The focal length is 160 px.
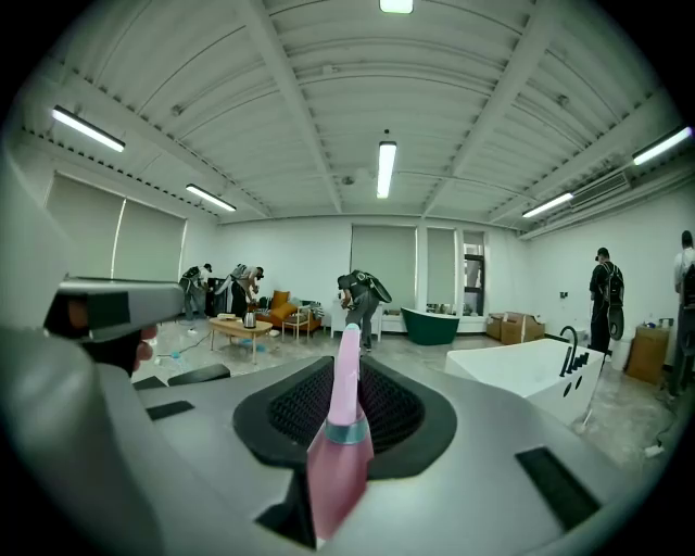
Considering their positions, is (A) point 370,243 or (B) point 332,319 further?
(A) point 370,243

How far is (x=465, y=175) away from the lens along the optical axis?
2.02m

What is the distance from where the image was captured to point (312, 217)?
12.543 feet

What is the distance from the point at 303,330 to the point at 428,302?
9.270 ft

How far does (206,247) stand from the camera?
3770 mm

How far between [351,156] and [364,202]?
4.673 ft

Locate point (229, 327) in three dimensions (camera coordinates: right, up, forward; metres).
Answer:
(-1.559, -0.669, 1.845)

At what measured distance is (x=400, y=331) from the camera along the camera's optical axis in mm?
3413

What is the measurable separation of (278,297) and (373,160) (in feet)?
10.76

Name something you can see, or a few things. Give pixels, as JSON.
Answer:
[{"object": "smooth pink spray bottle", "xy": [338, 456]}]

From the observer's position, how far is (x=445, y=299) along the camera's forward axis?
352.9 cm

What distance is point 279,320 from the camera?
9.609 feet

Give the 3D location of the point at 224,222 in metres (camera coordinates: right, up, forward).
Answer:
(-3.579, 1.589, 3.970)

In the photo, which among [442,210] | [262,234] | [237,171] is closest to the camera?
[237,171]

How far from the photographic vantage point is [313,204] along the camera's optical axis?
11.790ft

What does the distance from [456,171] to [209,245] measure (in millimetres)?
5861

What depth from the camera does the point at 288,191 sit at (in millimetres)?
2981

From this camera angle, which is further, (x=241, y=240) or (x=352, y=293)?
(x=241, y=240)
